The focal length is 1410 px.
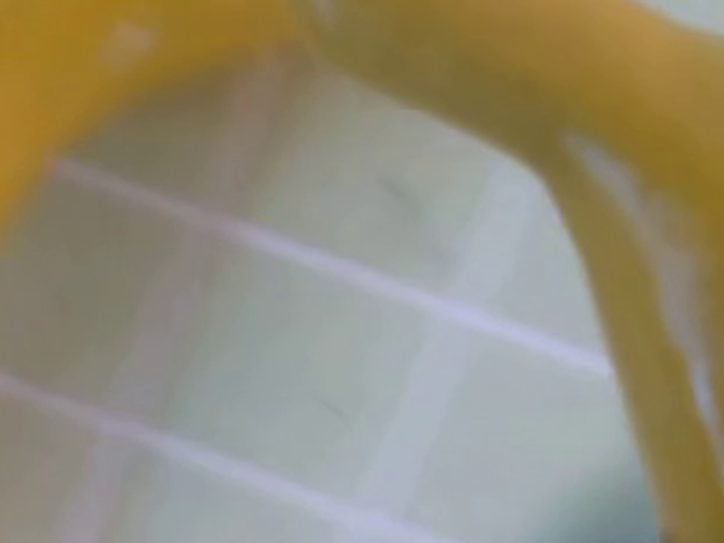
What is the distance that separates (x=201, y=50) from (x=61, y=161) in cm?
3.8

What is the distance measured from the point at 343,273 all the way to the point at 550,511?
56 millimetres

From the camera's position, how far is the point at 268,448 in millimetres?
254

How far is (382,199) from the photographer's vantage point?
254mm

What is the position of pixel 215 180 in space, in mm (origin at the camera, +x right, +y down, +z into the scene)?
(-26, -16, 256)

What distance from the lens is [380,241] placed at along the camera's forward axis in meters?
0.254

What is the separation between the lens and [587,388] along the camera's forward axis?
24.8 cm

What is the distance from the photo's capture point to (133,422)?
257mm

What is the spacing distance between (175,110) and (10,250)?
0.130 ft

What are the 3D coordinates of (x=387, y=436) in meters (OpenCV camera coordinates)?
(0.005, 0.030, 0.252)

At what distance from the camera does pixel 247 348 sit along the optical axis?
0.838 ft

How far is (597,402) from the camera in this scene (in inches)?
9.76

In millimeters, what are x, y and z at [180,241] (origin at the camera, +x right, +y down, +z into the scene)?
(-33, -5, 257)

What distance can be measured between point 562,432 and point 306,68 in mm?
79

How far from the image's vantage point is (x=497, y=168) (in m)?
0.252

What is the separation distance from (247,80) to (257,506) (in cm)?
7.7

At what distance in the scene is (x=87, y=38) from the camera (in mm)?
234

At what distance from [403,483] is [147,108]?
0.082m
